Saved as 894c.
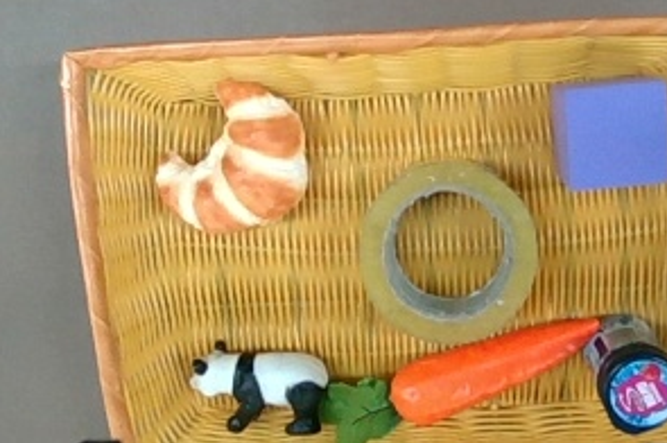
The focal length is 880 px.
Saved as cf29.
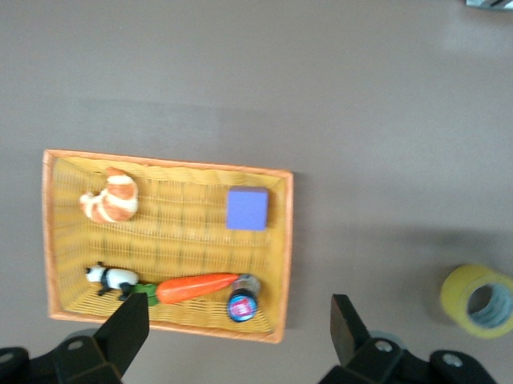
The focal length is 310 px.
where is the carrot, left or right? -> left
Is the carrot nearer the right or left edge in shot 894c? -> right
